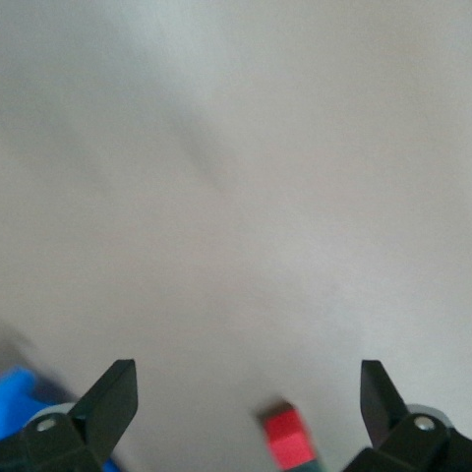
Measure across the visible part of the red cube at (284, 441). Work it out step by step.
Physical size ≈ 3.8 cm
Edge pixels: (268, 448), (306, 432)
Size in pixels = √((306 − 268)² + (448 − 432)²) = 41 px
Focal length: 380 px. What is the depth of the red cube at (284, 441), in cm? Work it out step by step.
Depth = focal length × physical size ÷ size in pixels = 380 × 3.8 ÷ 41 = 35.2 cm
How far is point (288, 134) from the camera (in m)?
0.33
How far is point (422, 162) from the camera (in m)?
0.34
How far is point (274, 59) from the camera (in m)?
0.32
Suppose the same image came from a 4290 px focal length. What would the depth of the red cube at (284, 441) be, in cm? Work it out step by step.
Depth = focal length × physical size ÷ size in pixels = 4290 × 3.8 ÷ 41 = 397.6 cm
